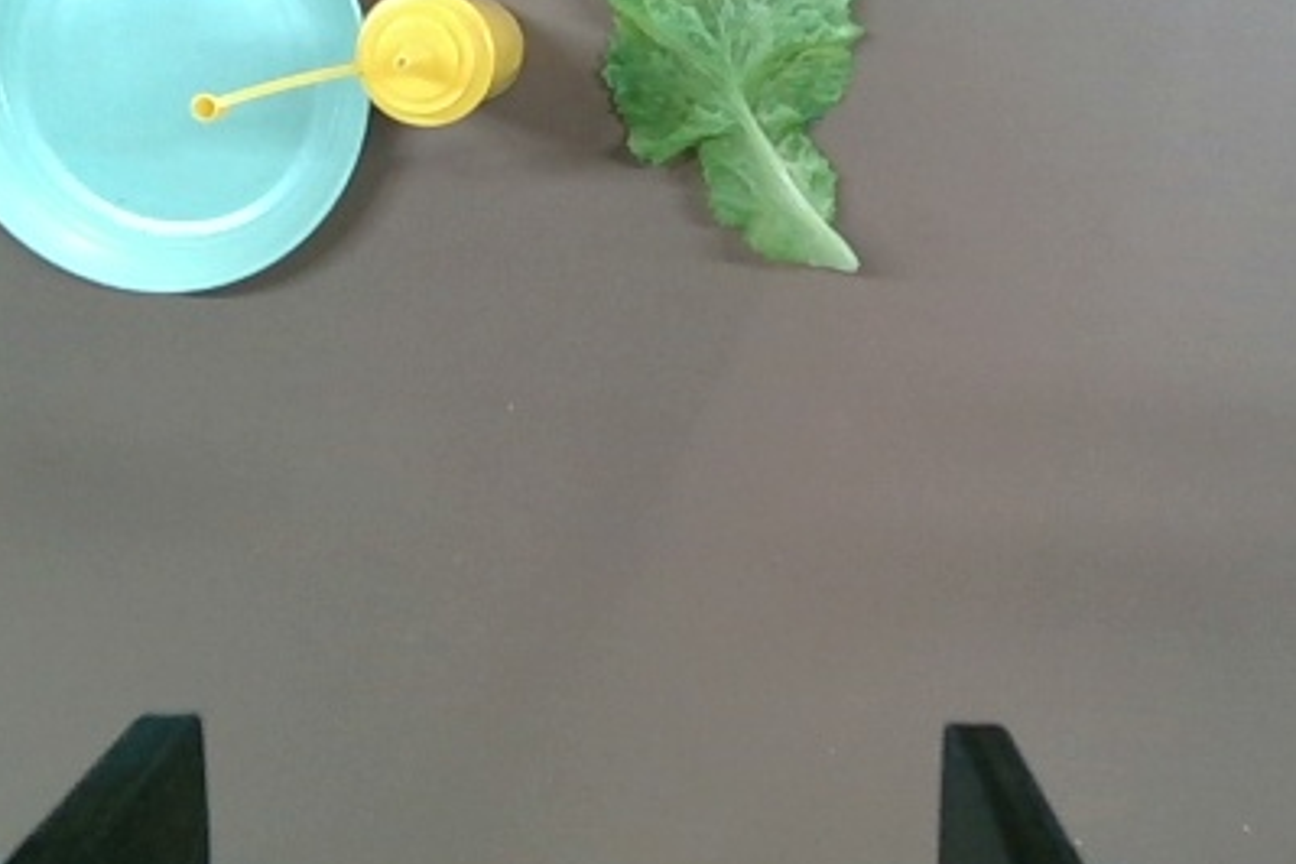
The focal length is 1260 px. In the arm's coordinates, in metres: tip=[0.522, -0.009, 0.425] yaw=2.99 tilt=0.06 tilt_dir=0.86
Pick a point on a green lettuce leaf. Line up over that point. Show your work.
Green lettuce leaf: pixel (735, 37)
Going straight down, the gripper lands at: (663, 270)
Gap right in the image ≈ 0.033 m
Gap up in the image ≈ 0.105 m
Image right, in the arm's axes = (cos(yaw), sin(yaw)) = (cos(2.99), sin(2.99)) = (-0.989, 0.151)
Image up, in the arm's axes = (-sin(yaw), cos(yaw)) = (-0.151, -0.989)
Move = gap right · image right + gap up · image up = 0.033 · (-0.989, 0.151) + 0.105 · (-0.151, -0.989) = (-0.048, -0.099) m
Target = tip + move = (0.522, -0.009) + (-0.048, -0.099) = (0.474, -0.108) m
Distance to move = √((-0.048)² + (-0.099)²) = 0.110 m
Lined up to begin with (within 0.02 m)? 0.110 ≥ 0.02, so no
